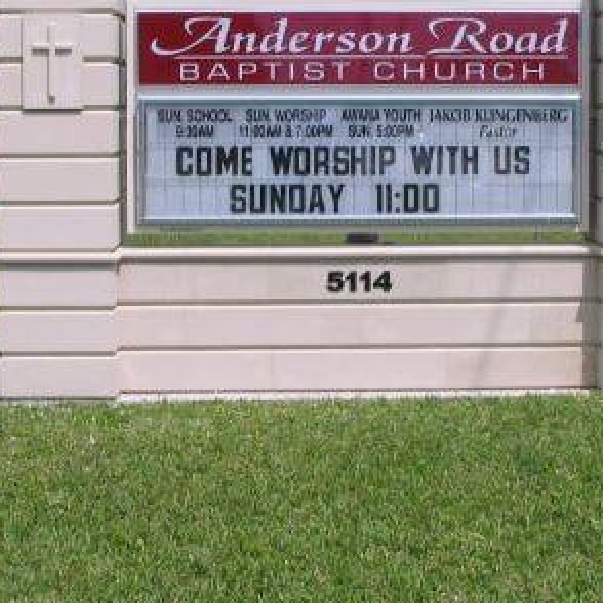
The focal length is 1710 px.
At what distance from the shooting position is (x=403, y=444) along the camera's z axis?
746 centimetres

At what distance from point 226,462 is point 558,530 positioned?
4.93 feet

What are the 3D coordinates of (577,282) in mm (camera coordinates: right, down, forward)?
(1394, -99, 8598)

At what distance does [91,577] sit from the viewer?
6.16 meters

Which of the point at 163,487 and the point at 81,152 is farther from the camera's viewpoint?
the point at 81,152

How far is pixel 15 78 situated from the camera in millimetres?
8217

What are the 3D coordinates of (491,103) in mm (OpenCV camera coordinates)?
(958, -1000, 8612)

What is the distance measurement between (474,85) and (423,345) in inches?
52.5

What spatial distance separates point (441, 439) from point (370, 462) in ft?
1.36

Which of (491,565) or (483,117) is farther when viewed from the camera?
(483,117)

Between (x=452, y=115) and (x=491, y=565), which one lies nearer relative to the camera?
(x=491, y=565)

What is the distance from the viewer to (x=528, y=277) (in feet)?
28.1

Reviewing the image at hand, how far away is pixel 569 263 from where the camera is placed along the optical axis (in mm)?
8585

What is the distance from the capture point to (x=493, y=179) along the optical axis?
865cm

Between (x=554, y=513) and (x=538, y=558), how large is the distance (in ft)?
1.40

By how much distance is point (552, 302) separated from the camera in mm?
8610

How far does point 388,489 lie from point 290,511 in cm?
46

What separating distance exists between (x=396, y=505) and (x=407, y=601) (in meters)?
0.81

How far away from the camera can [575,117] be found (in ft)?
28.1

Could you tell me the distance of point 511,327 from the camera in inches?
338

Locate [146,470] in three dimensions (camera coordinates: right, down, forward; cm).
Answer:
(-65, 71, 717)
